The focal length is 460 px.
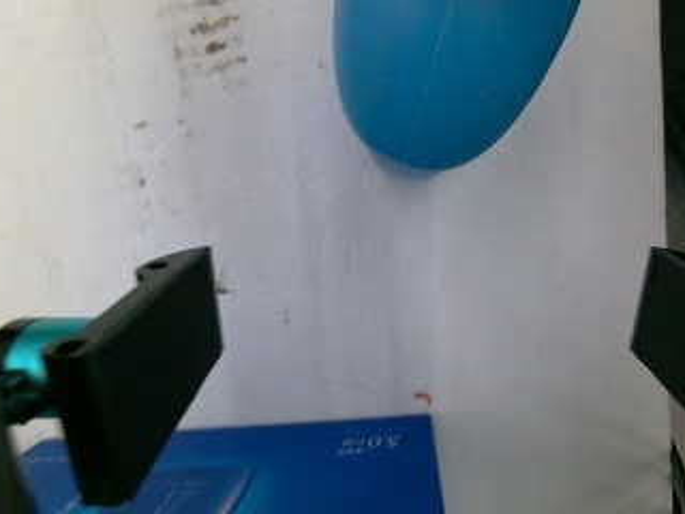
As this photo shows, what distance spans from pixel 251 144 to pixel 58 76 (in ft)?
0.376

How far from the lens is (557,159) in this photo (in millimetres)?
244

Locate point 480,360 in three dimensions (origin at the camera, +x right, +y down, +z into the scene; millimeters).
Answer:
(81, 61, 265)

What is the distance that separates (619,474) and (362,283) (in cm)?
19.4

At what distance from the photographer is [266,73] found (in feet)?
0.844

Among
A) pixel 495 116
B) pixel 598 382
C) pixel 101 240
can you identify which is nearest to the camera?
pixel 495 116

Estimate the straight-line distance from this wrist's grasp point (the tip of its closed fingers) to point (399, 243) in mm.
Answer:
151

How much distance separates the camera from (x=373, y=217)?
26.1cm

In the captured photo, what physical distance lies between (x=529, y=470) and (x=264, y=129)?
25.4 centimetres

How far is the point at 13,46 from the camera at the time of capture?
273 millimetres

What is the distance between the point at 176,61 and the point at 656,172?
0.271 metres

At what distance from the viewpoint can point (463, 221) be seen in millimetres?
255

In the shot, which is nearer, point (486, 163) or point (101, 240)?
point (486, 163)

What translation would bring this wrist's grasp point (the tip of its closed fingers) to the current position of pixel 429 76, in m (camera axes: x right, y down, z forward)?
(-0.002, -0.044, -0.016)

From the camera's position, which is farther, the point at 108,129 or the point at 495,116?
the point at 108,129

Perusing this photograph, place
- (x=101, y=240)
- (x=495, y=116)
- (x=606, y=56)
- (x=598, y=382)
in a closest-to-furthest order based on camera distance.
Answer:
1. (x=495, y=116)
2. (x=606, y=56)
3. (x=598, y=382)
4. (x=101, y=240)

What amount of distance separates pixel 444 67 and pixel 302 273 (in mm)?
188

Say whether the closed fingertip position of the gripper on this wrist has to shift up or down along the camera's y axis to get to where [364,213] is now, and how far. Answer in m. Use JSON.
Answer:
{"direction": "up", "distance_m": 0.031}

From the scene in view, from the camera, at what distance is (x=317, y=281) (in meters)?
0.269

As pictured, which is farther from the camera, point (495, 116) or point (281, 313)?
point (281, 313)

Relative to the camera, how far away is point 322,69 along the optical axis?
0.830 feet

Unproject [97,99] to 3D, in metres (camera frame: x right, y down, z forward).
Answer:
(-0.137, -0.088, 0.271)

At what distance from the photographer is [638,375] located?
10.05 inches

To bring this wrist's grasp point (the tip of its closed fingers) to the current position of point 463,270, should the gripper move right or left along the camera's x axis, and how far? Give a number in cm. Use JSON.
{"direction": "right", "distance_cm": 4.8}

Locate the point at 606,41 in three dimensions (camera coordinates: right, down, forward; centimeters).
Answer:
(14.1, -11.5, 23.3)

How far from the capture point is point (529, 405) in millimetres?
265

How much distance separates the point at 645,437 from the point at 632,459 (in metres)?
0.015
